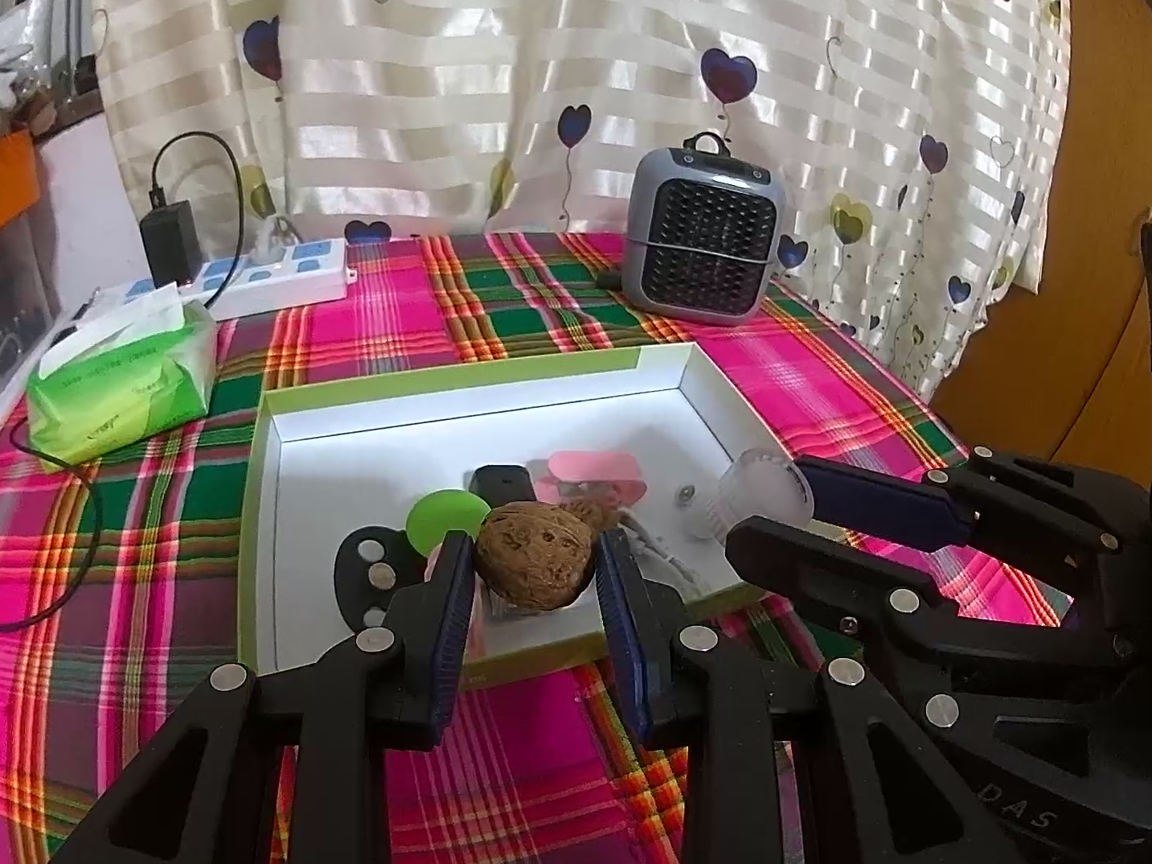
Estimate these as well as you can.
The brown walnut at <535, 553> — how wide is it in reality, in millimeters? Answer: 28
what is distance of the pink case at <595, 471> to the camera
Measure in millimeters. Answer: 215
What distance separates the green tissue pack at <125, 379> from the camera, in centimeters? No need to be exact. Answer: 22
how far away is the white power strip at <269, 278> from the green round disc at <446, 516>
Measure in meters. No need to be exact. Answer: 0.27
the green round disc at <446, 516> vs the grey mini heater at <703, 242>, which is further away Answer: grey mini heater
